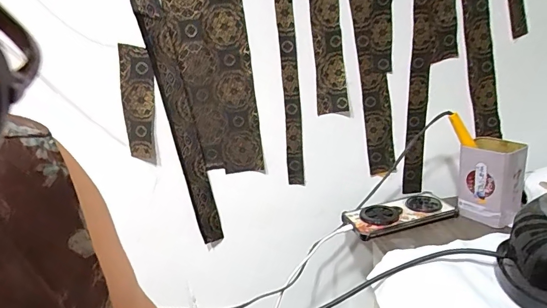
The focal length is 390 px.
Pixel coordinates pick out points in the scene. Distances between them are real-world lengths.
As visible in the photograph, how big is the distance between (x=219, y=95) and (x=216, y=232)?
0.757 feet

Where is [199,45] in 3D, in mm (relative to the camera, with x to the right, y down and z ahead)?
(-107, -157, 560)

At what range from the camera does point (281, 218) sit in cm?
65.6

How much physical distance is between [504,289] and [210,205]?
1.391 feet

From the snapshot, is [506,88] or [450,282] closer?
[450,282]

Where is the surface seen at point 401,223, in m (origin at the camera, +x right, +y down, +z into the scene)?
(0.193, 0.105, 0.580)

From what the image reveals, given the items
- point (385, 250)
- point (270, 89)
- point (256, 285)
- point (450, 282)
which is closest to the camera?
point (450, 282)

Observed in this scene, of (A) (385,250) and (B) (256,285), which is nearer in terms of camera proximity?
(A) (385,250)

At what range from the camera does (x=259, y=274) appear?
66.7cm

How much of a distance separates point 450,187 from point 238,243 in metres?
0.377

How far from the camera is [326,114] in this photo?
612 millimetres

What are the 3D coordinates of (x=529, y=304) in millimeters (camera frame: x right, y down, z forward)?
(264, 155, 398)

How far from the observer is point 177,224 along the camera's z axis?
2.089 ft

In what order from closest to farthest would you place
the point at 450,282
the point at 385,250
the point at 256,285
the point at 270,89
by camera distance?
the point at 450,282
the point at 385,250
the point at 270,89
the point at 256,285

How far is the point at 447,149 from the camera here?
0.646 m

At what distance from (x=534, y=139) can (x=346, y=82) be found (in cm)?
32.2

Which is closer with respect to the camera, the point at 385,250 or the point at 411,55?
the point at 385,250

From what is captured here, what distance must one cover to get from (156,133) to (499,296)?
0.495 meters

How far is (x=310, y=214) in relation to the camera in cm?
65.0

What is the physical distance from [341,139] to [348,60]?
0.124 meters

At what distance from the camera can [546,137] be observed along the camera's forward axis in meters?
0.620

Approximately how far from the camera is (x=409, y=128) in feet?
2.075

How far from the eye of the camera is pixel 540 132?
24.43 inches
